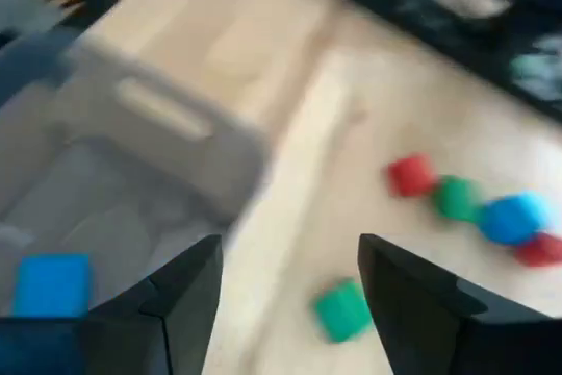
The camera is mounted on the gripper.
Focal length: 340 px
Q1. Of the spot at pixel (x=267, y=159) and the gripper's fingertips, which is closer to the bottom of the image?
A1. the gripper's fingertips

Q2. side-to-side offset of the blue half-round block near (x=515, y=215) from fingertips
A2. 210 millimeters right

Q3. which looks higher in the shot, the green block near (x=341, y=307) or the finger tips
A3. the finger tips

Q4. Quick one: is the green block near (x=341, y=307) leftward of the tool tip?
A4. no

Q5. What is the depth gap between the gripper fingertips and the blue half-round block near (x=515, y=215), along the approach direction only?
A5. 165 millimeters

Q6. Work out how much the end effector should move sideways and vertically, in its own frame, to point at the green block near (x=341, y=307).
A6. 44 millimeters right, 94 millimeters down

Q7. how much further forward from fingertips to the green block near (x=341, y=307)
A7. 83 millimeters

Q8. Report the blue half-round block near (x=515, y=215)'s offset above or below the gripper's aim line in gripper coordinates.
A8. 66 millimeters down

